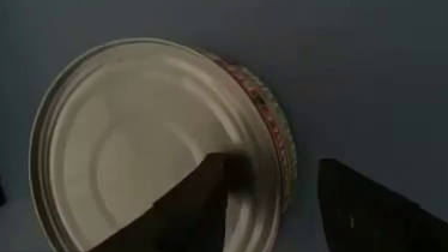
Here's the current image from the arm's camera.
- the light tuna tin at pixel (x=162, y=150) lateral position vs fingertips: 3 cm to the left
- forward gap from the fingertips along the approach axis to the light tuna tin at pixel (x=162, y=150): 1 cm
